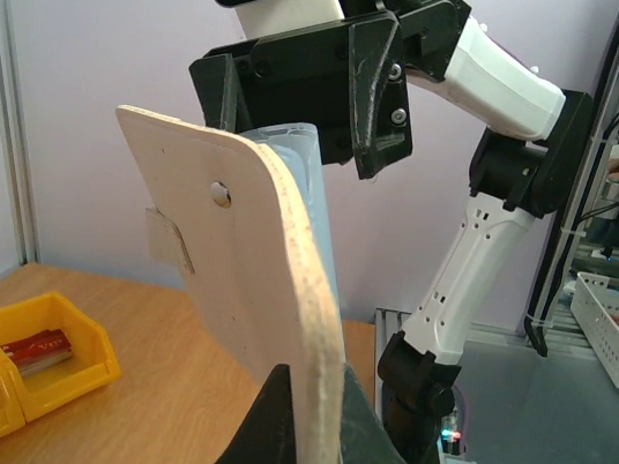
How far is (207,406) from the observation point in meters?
0.61

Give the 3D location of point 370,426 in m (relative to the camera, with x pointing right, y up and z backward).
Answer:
(0.009, -0.029, -0.068)

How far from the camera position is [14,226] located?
89.7 centimetres

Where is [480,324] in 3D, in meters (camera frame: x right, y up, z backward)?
(0.326, -0.177, -0.857)

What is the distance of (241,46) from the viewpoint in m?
0.23

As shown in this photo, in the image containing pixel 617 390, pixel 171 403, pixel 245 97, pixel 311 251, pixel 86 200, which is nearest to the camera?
pixel 311 251

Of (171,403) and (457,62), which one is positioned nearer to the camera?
(457,62)

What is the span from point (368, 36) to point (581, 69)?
64.6 centimetres

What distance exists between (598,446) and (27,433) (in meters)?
0.74

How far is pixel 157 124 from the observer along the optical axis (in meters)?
0.13

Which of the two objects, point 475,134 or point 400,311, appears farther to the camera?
point 400,311

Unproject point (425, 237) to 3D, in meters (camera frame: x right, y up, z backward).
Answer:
(0.210, -0.009, -0.819)

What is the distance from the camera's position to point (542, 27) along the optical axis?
0.67 m

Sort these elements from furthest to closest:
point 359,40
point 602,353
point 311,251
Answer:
point 602,353
point 359,40
point 311,251

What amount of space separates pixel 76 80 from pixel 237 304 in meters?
0.83

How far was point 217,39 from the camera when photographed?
2.427 ft

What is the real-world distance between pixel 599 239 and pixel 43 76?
1.43 meters

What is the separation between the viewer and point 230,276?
12.6 centimetres

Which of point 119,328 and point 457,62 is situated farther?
point 119,328

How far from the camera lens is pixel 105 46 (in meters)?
0.77

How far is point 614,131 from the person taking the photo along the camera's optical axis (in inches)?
26.86

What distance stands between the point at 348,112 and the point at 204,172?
0.438 feet

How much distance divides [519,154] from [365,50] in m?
0.32
